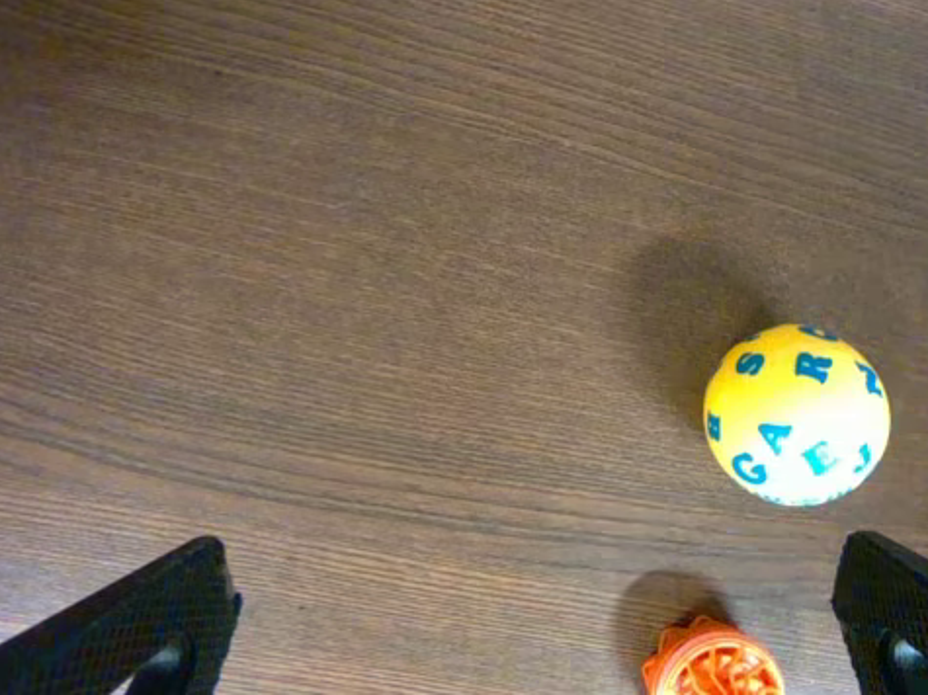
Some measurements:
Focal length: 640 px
1. Of the left or right border of the picture, which does the yellow ball sit nearer to?
Options: left | right
right
2. Would turning the camera left reduce the error in centring the yellow ball?
Options: no | yes
no
